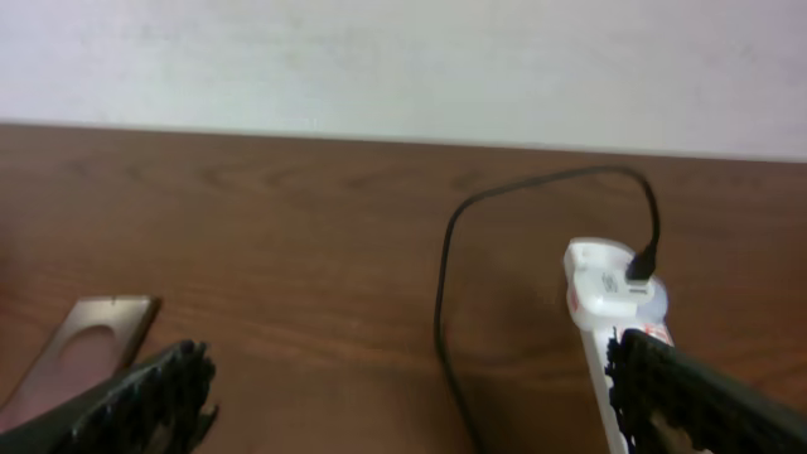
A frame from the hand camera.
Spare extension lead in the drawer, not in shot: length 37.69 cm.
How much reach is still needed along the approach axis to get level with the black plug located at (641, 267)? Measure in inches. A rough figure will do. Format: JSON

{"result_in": 8}

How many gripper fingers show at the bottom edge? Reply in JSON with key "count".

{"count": 2}

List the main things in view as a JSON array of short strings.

["brown wood-grain surface", "pale wall", "black cable with plug", "white power strip", "flat silver and pinkish object", "dark gripper fingers"]

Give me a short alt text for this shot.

Wrist view of wooden tabletop with cabled white device

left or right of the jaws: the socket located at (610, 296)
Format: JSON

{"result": "right"}

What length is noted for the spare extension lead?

37.69 cm

